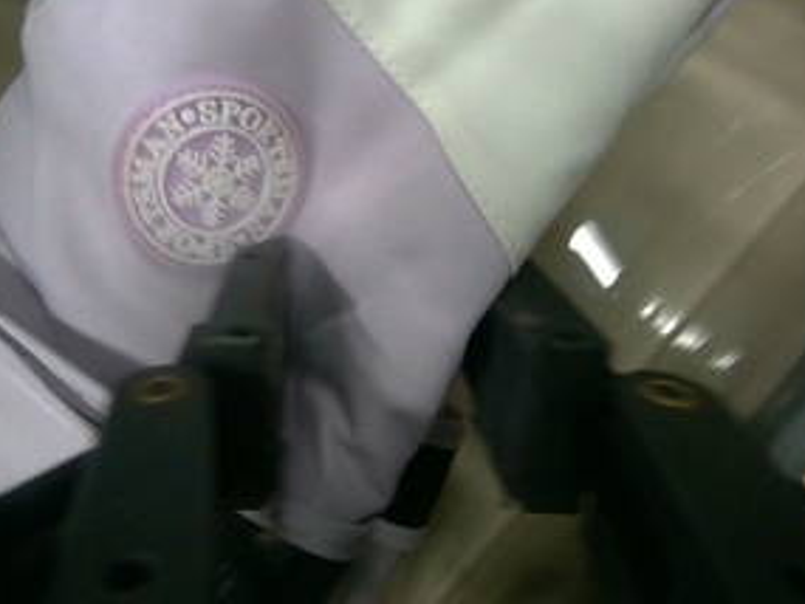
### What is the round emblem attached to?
The round emblem is on the pale purple fabric.

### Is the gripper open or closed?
It is open.

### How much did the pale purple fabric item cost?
The photo can't show what it cost, so I can't tell.

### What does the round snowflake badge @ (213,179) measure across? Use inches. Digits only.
1.1

